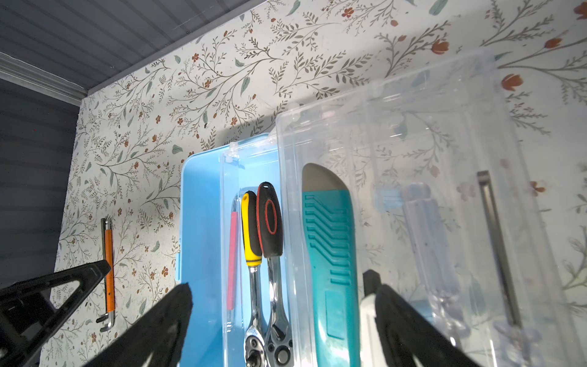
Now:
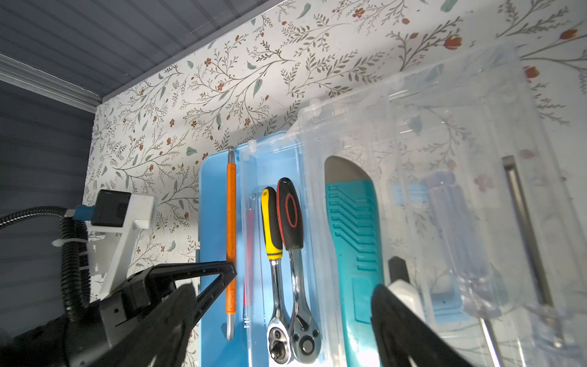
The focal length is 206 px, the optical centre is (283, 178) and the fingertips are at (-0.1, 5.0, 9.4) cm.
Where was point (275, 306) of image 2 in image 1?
[252, 315]
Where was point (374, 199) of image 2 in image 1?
[350, 210]
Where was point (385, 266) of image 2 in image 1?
[359, 279]
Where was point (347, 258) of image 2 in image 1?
[321, 270]
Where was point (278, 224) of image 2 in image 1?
[257, 230]
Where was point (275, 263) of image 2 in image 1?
[254, 270]
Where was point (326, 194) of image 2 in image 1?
[303, 202]
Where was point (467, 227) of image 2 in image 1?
[441, 242]
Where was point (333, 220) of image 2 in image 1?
[308, 230]
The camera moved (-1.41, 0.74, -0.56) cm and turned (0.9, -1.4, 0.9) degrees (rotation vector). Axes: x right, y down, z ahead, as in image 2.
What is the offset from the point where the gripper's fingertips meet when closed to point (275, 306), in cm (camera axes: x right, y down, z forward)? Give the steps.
In image 1: (252, 315)
Lens distortion: small
With the camera's turn undone = (252, 315) rotated by (-0.9, 1.4, -0.9) degrees = (259, 320)
Shift in x = 259 - 275 = -16 px
Pixels from centre = 259 - 283 = -24 px
Depth = (focal length * move right - pixels from centre * move ahead) / shift = (206 * (-1.41) - (-24) * (-0.56)) / (-16) = (-290.46 - 13.44) / (-16) = -303.9 / (-16) = 19.0 cm
Right of the camera ~ -0.7 cm
Down from the camera ~ 11.1 cm
Offset = (right, down, depth) - fingertips = (-0.7, 11.1, 19.0) - (-0.1, 5.0, 9.4) = (-0.6, 6.1, 9.6) cm
Between the fingers? no
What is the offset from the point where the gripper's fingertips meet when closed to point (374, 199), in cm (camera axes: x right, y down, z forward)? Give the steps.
In image 1: (350, 210)
Lens distortion: small
With the camera's turn undone = (350, 210) rotated by (-0.9, 1.4, -0.9) degrees = (356, 212)
Shift in x = 356 - 374 = -18 px
Pixels from centre = 356 - 283 = 73 px
Depth = (focal length * move right - pixels from centre * move ahead) / shift = (206 * (-1.41) - 73 * (-0.56)) / (-18) = (-290.46 - (-40.88)) / (-18) = -249.58 / (-18) = 13.9 cm
Right of the camera = (x - centre x) * depth / focal length = (374 - 283) * 13.9 / 206 = 6.1 cm
Down from the camera = (y - centre y) * depth / focal length = (199 - 178) * 13.9 / 206 = 1.4 cm
Offset = (right, down, depth) - fingertips = (6.1, 1.4, 13.9) - (-0.1, 5.0, 9.4) = (6.2, -3.6, 4.5) cm
Between the fingers? no
